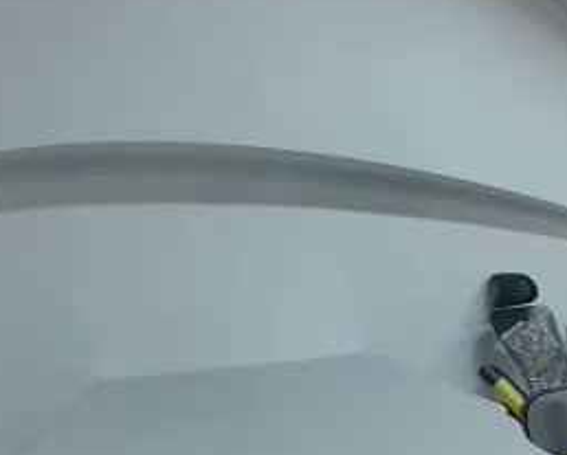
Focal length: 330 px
- Could you check if point (207,47) is closer to the camera than 200 centimetres?
- Yes.
- What's the distance to point (115,119) from the camera position? A rough figure will do. Say it as you would aloud.
- One hundred three centimetres.
- Pick the nearer of point (352,152) and point (519,38).
- Point (352,152).
- Please report the distance between the lens and point (359,25). A rough figure will do. Say it as you would aloud.
- One hundred twenty-nine centimetres.
